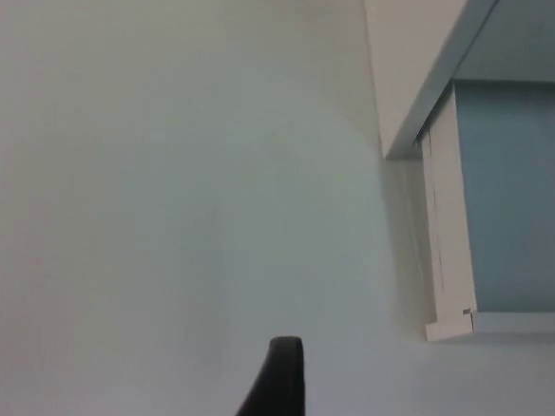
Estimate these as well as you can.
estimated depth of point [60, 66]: 46 centimetres
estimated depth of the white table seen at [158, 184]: 42 centimetres
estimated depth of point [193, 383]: 37 centimetres
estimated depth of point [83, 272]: 39 centimetres
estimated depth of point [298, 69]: 48 centimetres
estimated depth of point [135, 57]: 47 centimetres
